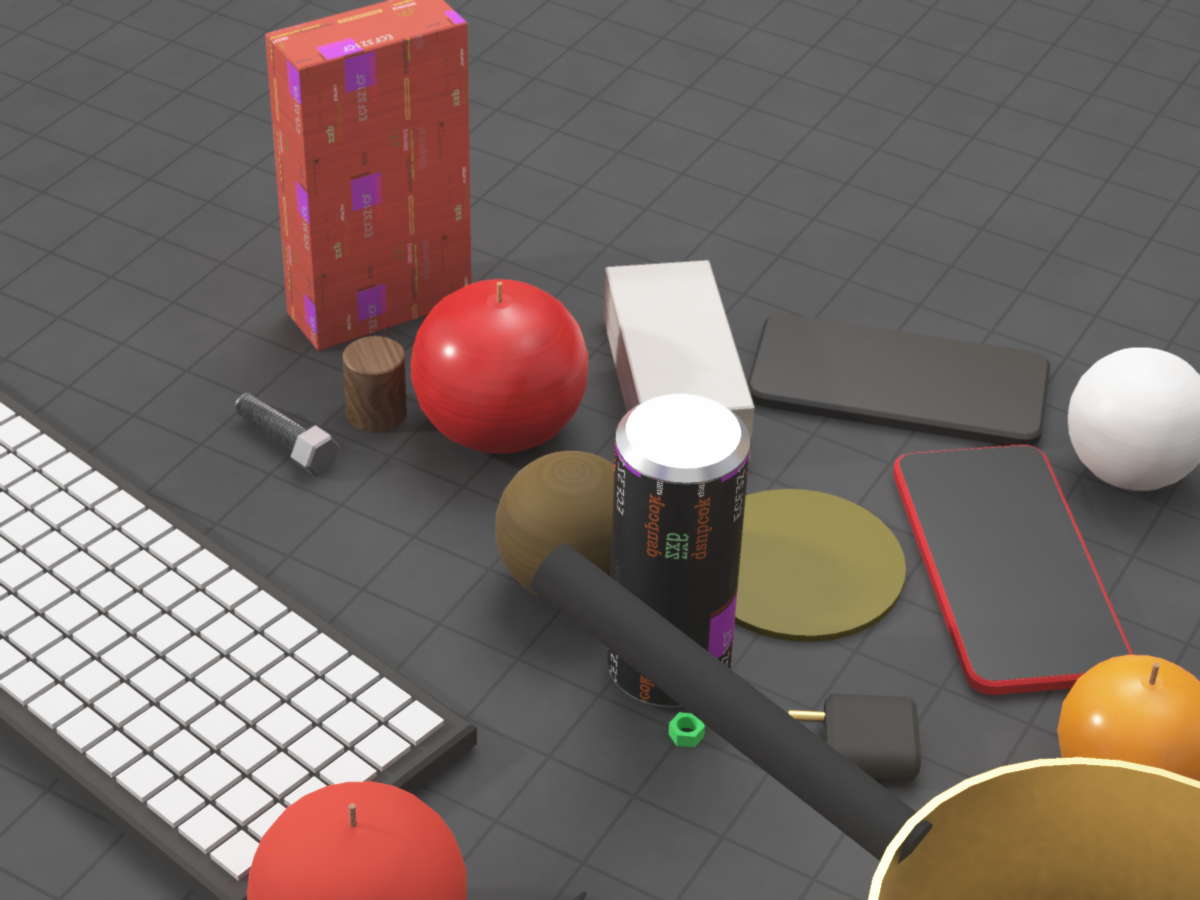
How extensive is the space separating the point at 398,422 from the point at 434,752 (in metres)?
0.224

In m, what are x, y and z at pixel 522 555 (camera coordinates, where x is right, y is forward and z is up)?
(-0.033, 0.992, -0.045)

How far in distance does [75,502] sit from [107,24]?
17.88 inches

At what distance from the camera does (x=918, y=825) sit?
812mm

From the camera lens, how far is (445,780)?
37.25 inches

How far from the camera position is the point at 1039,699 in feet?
3.244

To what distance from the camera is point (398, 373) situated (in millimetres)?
1097

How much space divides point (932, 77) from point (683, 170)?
0.601 ft

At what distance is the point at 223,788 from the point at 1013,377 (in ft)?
1.483

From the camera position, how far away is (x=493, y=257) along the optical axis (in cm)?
122.4

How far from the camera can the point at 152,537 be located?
102.8 centimetres

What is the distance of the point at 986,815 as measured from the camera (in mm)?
841

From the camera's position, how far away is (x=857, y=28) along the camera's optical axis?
4.639 feet

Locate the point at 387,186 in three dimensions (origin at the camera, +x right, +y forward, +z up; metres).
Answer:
(-0.103, 1.120, 0.127)

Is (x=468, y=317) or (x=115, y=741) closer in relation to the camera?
(x=115, y=741)

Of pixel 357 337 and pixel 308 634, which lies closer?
pixel 308 634

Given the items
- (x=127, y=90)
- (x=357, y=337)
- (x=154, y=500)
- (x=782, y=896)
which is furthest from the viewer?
(x=127, y=90)
